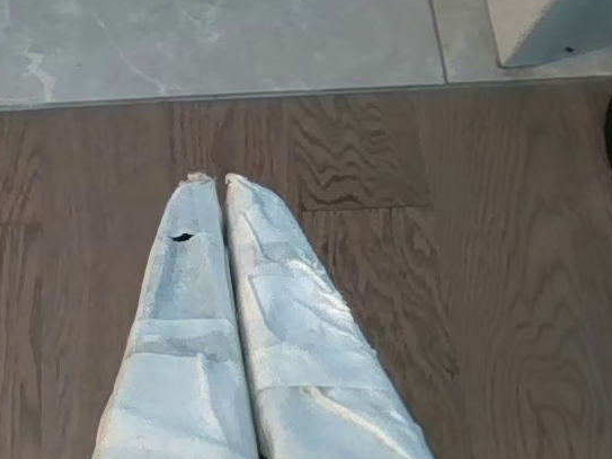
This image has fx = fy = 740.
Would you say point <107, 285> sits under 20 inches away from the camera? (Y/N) N
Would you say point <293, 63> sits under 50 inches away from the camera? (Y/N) Y
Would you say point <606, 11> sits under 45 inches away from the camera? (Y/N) Y
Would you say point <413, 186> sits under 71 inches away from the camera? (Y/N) Y
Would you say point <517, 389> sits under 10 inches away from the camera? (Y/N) N
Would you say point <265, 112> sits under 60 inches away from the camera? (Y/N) Y
